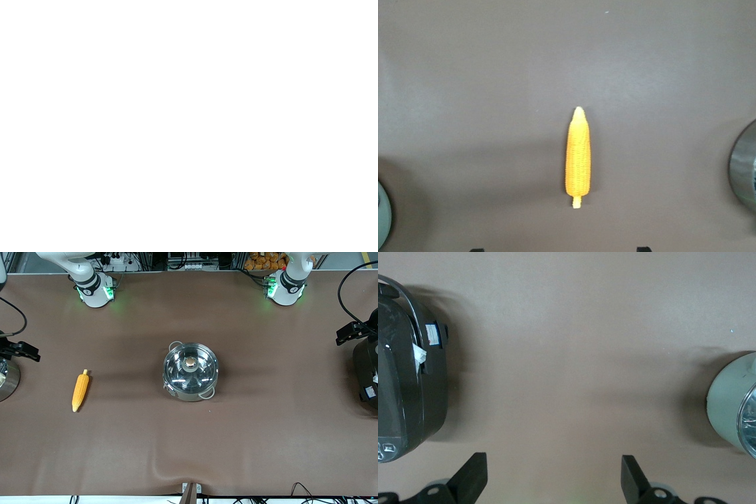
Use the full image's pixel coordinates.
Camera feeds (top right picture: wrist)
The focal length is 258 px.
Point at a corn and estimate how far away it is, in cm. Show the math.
Pixel: (578, 157)
Edges: (576, 208), (580, 107)
Span in the image = sqrt((580 - 576)^2 + (208 - 107)^2) = 101 px
Actual span ≈ 21.2 cm
Depth = focal length * actual span / span in the image = 258 * 21.2 / 101 = 54.2 cm
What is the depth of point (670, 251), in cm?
59.1
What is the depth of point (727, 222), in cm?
57.9
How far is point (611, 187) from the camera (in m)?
0.564
